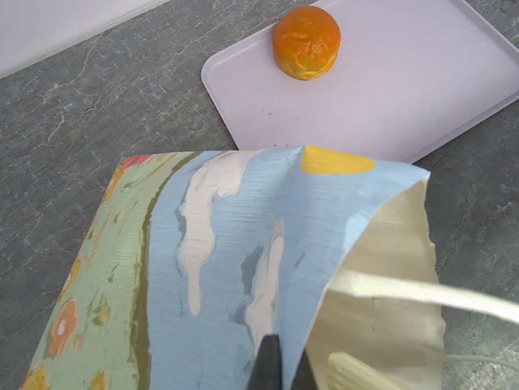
| the round brown bun at x=306, y=31 physical width | 0.09 meters |
| the round brown bun at x=306, y=31 / the lilac tray at x=428, y=71 distance | 0.17 meters |
